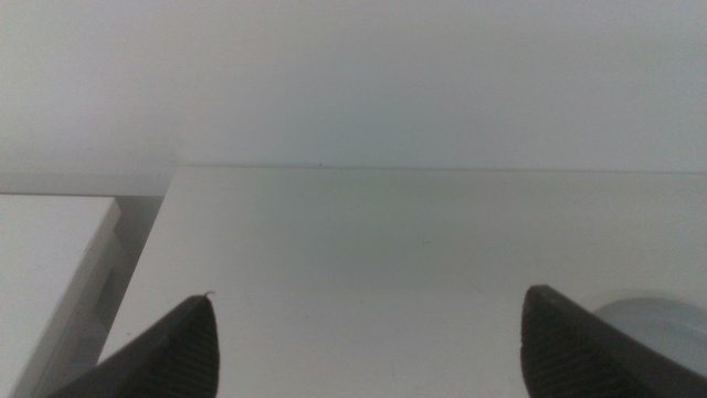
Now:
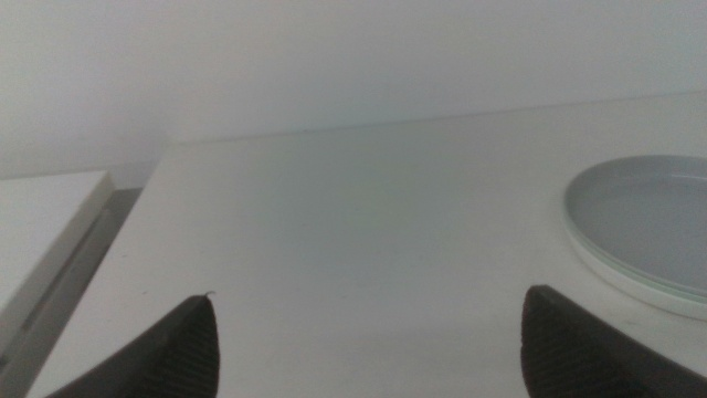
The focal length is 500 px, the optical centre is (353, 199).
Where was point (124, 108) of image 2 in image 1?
[135, 129]
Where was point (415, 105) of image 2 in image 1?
[435, 160]
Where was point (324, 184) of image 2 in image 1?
[333, 256]
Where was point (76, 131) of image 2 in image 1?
[85, 142]
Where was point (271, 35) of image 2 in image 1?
[295, 83]
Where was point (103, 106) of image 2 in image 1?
[113, 124]
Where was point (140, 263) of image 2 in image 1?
hidden
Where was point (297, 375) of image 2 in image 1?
out of view
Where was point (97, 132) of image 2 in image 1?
[106, 145]
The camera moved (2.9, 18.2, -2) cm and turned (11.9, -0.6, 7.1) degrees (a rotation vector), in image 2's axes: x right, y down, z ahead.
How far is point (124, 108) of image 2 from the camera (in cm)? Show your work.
Match in image 1: (135, 129)
Lens distortion: small
With the camera's turn undone = (135, 129) rotated by (-11.9, 0.6, -7.1) degrees = (141, 260)
Shift in y = 260 - 108 = 152 px
Pixels from centre = 260 - 199 = 61 px
Depth = (focal length * move down - pixels from centre * move ahead) / shift = (500 * 18.2 - 61 * (-2)) / 152 = (9100 - (-122)) / 152 = 9222 / 152 = 60.7 cm
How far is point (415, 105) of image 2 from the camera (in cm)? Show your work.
Match in image 1: (435, 160)
Lens distortion: small
With the camera's turn undone = (435, 160) rotated by (-11.9, 0.6, -7.1) degrees = (442, 254)
Shift in y = 254 - 105 = 149 px
Pixels from centre = 254 - 199 = 55 px
Depth = (focal length * move down - pixels from centre * move ahead) / shift = (500 * 18.2 - 55 * (-2)) / 149 = (9100 - (-110)) / 149 = 9210 / 149 = 61.8 cm
